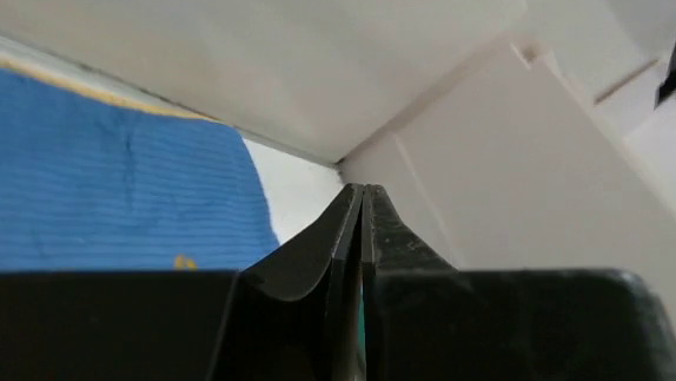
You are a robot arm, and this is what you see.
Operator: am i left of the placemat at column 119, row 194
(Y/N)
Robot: N
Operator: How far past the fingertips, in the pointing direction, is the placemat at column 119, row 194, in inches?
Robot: about 7.3 in
